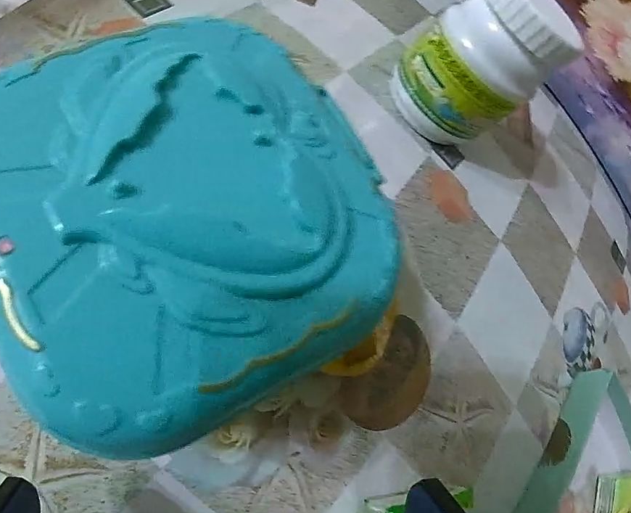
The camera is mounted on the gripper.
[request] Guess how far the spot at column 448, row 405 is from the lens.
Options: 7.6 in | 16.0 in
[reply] 7.6 in
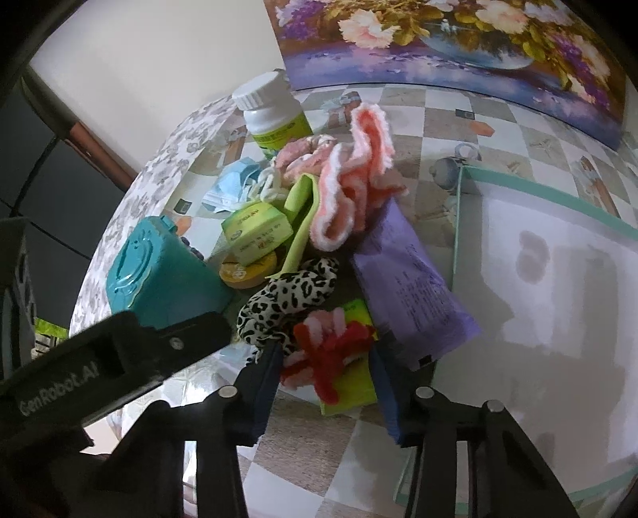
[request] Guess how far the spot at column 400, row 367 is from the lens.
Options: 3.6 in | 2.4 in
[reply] 3.6 in
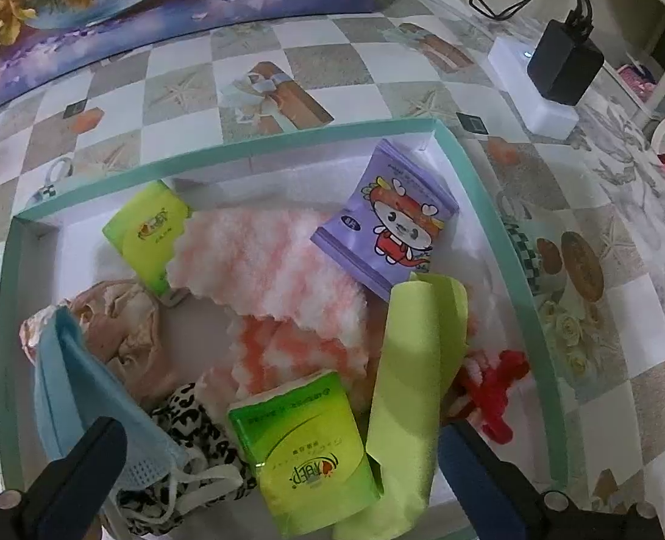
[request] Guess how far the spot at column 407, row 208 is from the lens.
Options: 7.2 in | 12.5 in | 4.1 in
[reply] 7.2 in
